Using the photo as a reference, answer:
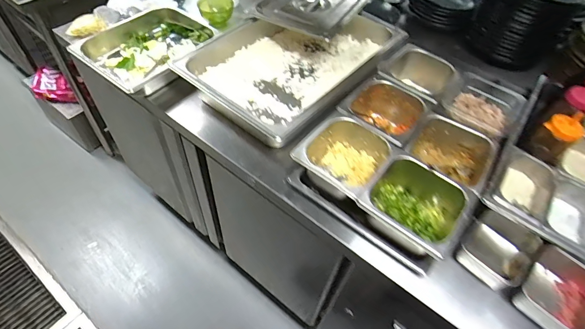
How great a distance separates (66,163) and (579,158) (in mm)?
2115

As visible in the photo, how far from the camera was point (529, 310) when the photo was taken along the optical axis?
599 mm

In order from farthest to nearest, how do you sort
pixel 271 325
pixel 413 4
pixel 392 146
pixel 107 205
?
pixel 107 205 > pixel 271 325 > pixel 413 4 > pixel 392 146

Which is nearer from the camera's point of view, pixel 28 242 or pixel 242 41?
pixel 242 41

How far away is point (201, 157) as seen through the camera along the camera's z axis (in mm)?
905

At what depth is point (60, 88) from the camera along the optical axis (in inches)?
64.92

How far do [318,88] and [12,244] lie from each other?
1522 mm

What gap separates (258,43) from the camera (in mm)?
998

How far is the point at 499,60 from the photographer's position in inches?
41.25

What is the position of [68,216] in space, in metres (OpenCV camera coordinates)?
(-1.060, 0.247, 1.628)

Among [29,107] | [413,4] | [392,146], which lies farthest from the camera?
[29,107]

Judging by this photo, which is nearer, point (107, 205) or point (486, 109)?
point (486, 109)

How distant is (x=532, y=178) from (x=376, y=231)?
40.3 cm

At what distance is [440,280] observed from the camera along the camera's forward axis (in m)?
0.646

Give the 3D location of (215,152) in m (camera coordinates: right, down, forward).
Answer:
(-0.181, -0.028, 0.804)

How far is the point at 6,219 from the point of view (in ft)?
5.148

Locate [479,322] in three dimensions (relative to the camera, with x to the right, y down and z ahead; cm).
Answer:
(33.3, 28.0, 61.0)

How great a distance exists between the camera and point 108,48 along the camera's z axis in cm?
99.7

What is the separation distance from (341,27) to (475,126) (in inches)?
19.28

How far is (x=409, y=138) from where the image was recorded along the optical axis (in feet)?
2.704

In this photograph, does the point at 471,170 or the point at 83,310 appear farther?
the point at 83,310

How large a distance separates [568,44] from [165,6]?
47.52 inches

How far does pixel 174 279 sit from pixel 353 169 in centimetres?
109.7
